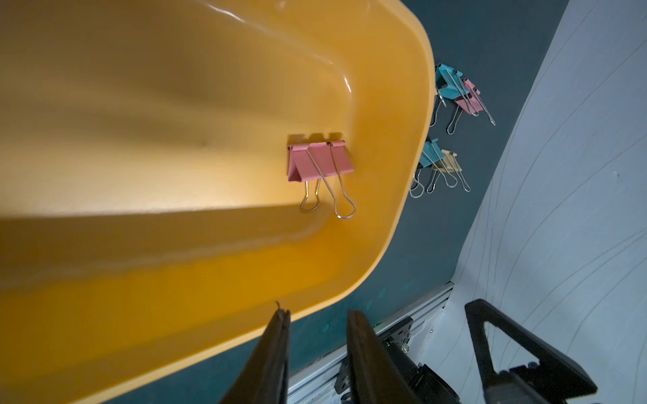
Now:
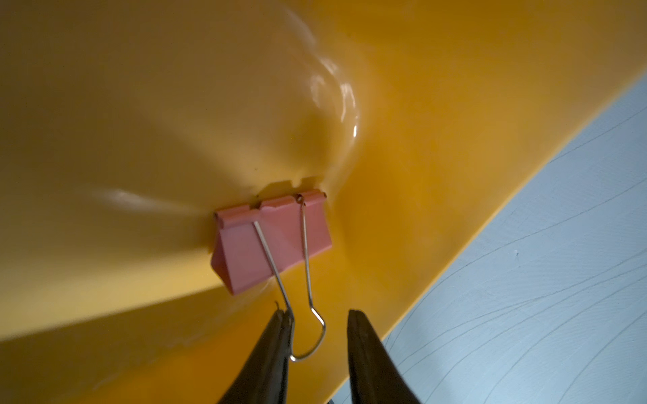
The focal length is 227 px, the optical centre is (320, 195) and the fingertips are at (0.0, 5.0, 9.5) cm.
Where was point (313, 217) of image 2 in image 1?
[339, 153]
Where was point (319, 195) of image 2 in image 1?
[340, 141]
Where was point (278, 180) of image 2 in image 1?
[316, 132]
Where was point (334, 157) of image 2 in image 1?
[344, 119]
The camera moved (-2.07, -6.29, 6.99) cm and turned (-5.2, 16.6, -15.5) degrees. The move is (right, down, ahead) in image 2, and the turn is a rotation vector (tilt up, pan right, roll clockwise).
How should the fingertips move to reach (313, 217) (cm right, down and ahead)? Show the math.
Same point in image 1: (339, 153)
Lens distortion: small
With the camera's turn undone = (339, 153) rotated by (5.2, -16.6, 15.5) degrees = (287, 129)
Shift in y = 129 - 217 = -88 px
Pixels from centre = 129 - 195 = -66 px
Depth = (focal length * move down - pixels from centre * move ahead) / shift = (227 * (-6.29) - (-66) * 6.99) / (-88) = (-1427.83 - (-461.34)) / (-88) = -966.49 / (-88) = 11.0 cm
Right of the camera = (x - centre x) * depth / focal length = (313 - 320) * 11.0 / 227 = -0.3 cm
Down from the camera = (y - centre y) * depth / focal length = (217 - 195) * 11.0 / 227 = 1.1 cm
Offset = (right, down, depth) - fingertips = (-0.3, 1.1, 11.0) - (0.0, 5.0, 9.5) = (-0.3, -3.9, 1.5) cm
If I closed now, would that point be between the fingertips? no
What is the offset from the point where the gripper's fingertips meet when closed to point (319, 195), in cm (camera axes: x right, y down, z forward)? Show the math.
Same point in image 1: (340, 141)
Lens distortion: small
With the camera's turn undone = (340, 141) rotated by (5.2, -16.6, 15.5) degrees = (291, 117)
Shift in y = 117 - 195 = -78 px
Pixels from centre = 117 - 195 = -78 px
Depth = (focal length * move down - pixels from centre * move ahead) / shift = (227 * (-6.29) - (-78) * 6.99) / (-78) = (-1427.83 - (-545.22)) / (-78) = -882.61 / (-78) = 11.3 cm
Right of the camera = (x - centre x) * depth / focal length = (319 - 320) * 11.3 / 227 = 0.0 cm
Down from the camera = (y - centre y) * depth / focal length = (195 - 195) * 11.3 / 227 = 0.0 cm
Offset = (right, down, depth) - fingertips = (0.0, 0.0, 11.3) - (0.0, 5.0, 9.5) = (0.0, -5.0, 1.8) cm
If I closed now, would that point be between the fingertips? no
